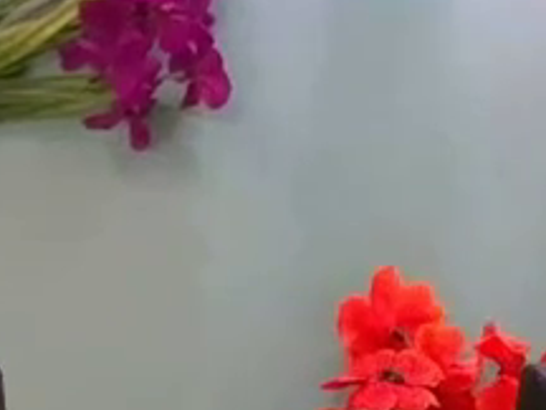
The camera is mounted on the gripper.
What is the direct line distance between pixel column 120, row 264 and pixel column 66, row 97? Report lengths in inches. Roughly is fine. 3 inches
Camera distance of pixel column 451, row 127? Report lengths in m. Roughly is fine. 0.32 metres
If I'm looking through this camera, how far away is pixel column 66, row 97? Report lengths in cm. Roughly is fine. 34 centimetres
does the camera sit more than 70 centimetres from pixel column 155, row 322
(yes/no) No
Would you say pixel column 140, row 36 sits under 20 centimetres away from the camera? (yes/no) No
